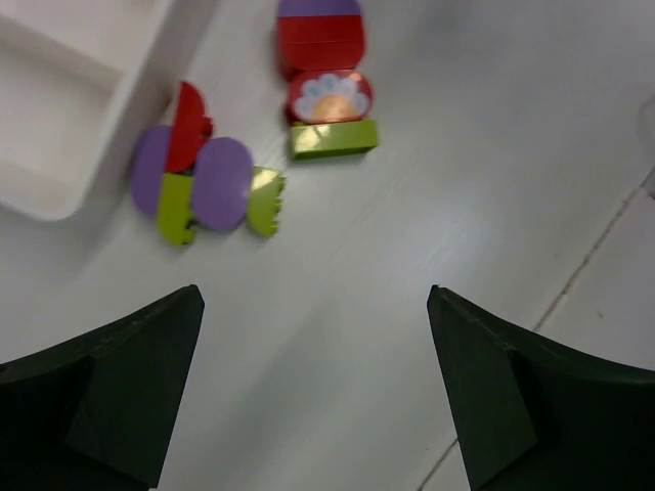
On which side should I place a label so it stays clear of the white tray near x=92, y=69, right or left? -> right
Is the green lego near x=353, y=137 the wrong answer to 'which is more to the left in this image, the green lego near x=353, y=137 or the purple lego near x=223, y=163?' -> yes
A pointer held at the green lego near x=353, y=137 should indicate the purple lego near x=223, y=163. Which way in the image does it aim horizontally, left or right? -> left
